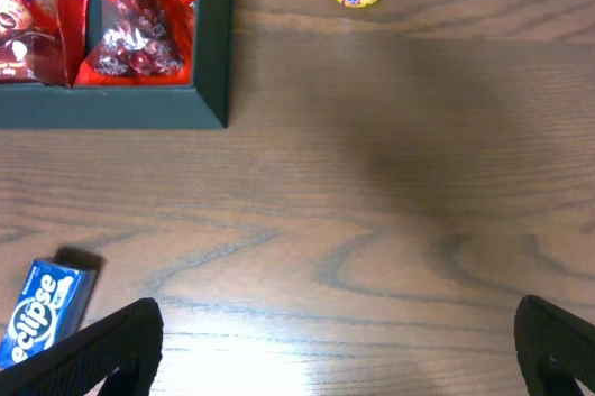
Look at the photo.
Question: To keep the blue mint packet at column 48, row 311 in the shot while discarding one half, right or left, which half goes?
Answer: right

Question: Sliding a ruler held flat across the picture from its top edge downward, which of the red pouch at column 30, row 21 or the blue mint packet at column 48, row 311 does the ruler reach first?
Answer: the red pouch

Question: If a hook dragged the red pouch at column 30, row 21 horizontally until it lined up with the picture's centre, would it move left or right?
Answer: right

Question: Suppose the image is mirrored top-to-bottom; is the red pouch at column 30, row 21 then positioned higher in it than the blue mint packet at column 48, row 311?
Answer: no

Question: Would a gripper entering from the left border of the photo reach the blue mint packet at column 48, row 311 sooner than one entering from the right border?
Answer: yes

